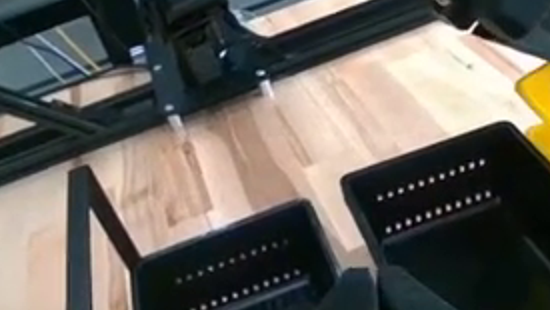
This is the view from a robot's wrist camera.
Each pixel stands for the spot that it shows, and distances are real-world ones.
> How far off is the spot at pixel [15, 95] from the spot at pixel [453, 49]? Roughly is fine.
47cm
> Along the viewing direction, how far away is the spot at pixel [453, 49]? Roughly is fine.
70cm
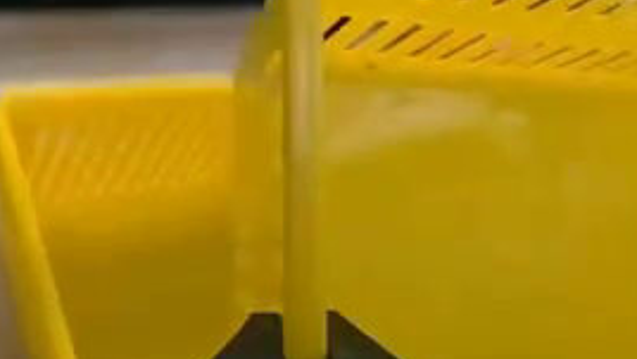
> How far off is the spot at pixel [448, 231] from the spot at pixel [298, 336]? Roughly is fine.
10cm
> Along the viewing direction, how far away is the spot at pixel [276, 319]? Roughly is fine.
10cm
